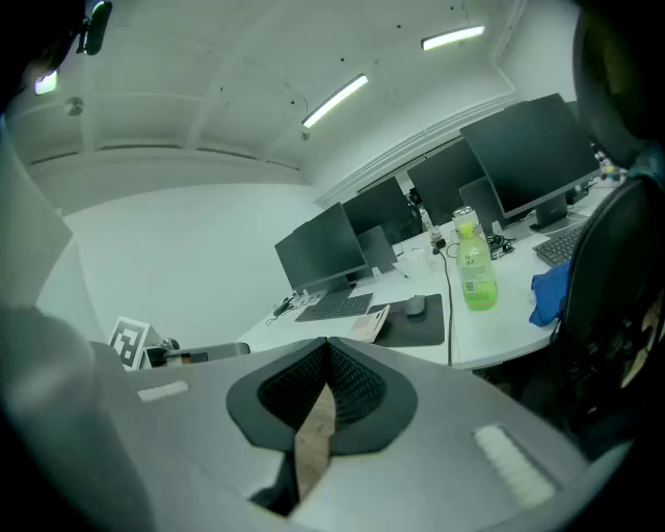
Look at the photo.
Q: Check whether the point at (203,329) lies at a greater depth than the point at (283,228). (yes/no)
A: No
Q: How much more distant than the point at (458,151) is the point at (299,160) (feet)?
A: Approx. 9.1 feet
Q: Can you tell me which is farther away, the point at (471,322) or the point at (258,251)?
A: The point at (258,251)
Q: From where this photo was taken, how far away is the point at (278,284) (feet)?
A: Approx. 7.0 feet
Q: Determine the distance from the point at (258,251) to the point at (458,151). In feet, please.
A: Approx. 7.4 feet
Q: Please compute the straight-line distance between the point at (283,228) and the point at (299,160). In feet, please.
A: Approx. 6.7 feet
